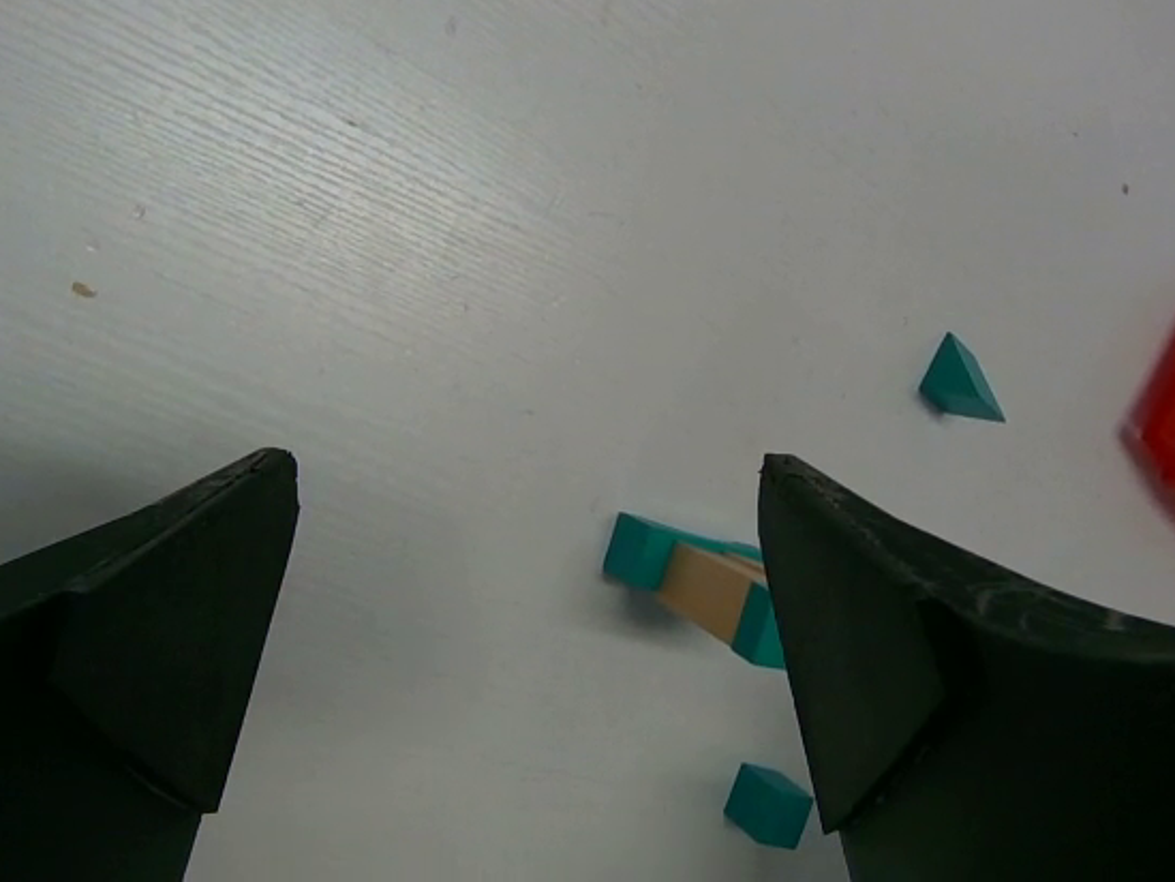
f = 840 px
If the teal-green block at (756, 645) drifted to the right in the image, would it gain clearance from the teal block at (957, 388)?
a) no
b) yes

a)

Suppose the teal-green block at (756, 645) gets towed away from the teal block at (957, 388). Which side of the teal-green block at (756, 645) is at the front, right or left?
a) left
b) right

a)

